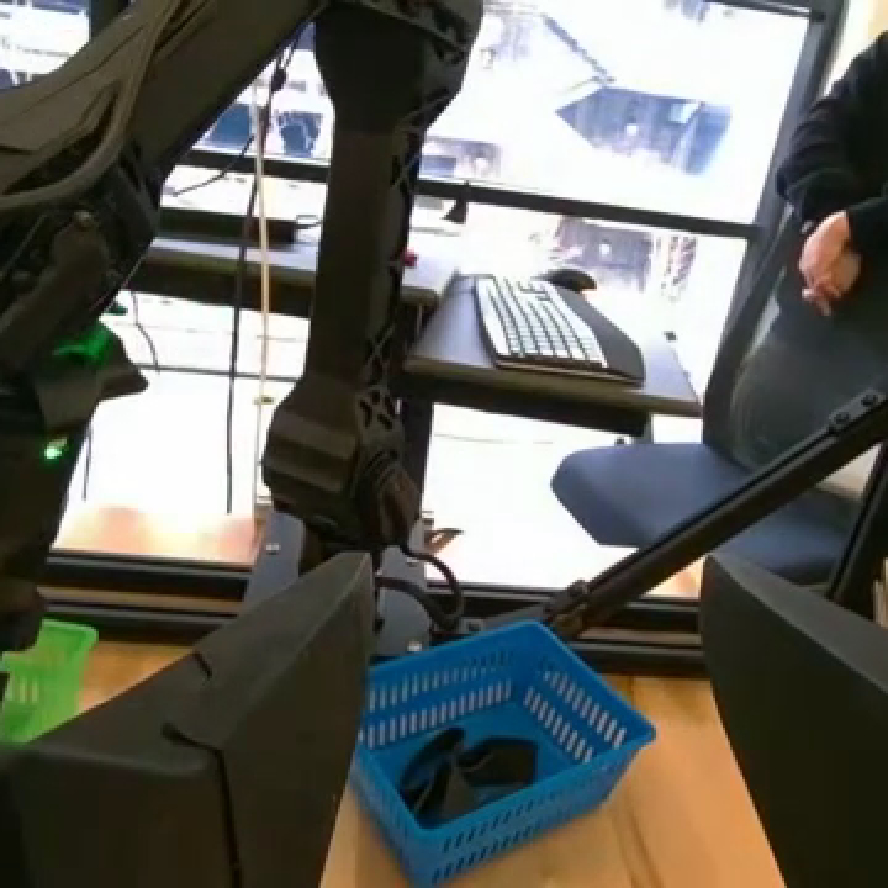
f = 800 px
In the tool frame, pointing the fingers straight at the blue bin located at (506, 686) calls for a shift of 0.018 m to the right and 0.259 m down.
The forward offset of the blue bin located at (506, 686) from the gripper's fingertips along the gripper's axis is 0.331 m.
